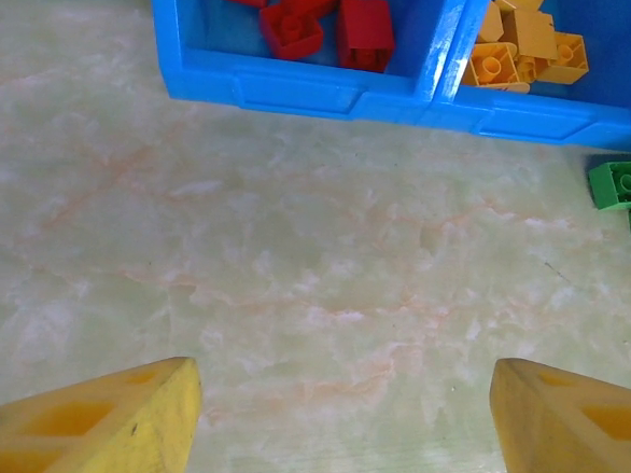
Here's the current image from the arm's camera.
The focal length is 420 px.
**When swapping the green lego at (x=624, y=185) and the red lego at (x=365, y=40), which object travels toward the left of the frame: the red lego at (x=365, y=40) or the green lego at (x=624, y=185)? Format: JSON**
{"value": "the green lego"}

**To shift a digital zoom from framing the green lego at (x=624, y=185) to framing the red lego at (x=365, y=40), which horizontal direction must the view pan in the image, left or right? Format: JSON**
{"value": "left"}

